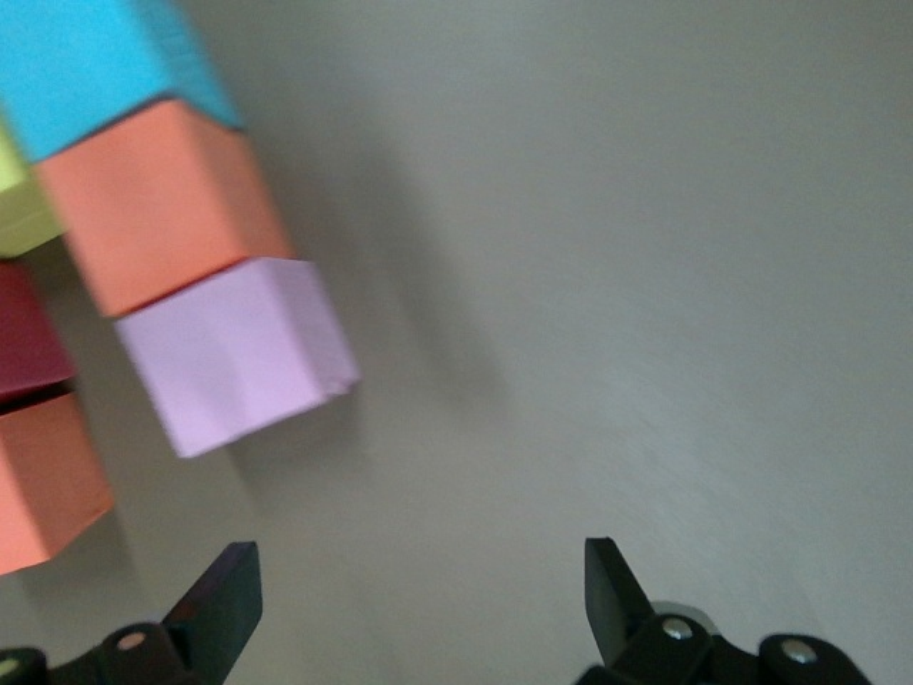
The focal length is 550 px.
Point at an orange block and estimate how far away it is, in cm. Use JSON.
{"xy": [163, 200], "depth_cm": 20.4}
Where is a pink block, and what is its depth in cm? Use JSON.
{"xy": [238, 353], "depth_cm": 20.9}
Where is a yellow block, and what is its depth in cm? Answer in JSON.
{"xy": [30, 224], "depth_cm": 24.3}
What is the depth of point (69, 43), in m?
0.197
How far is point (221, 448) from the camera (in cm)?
27.5
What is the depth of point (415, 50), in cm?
25.0
